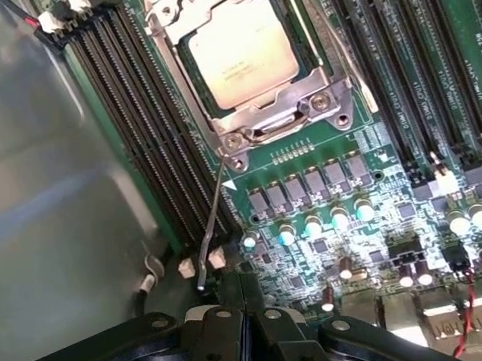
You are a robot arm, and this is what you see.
[request] Roughly how far is the thin socket lever at column 212, row 217 from the cpu at column 242, row 51 in the actual scene, in inches?
[reply] 3.5
[request] How wide does the hand have to open to take the cpu, in inches?
[reply] 1.7
[request] Report the depth value at the cpu. Use inches.
[reply] 7.1
